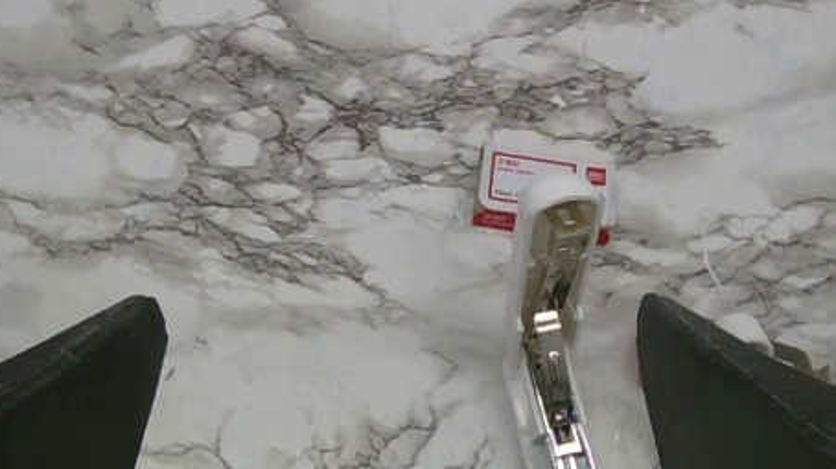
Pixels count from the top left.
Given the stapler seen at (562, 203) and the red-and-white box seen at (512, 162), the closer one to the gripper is the stapler.
